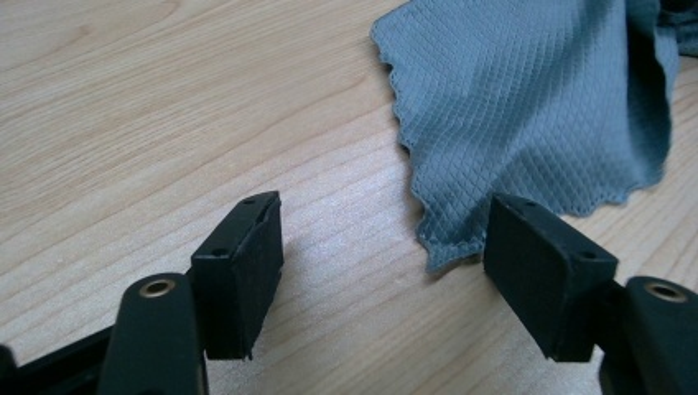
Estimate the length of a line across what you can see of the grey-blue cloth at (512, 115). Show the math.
True span ≈ 9.4 cm
Opposite edges: (400, 142), (673, 78)
Apparent span = √((673 − 400)² + (142 − 78)²) = 280 px
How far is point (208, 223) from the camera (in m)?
0.113
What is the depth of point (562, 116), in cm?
10.3
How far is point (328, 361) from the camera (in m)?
0.093
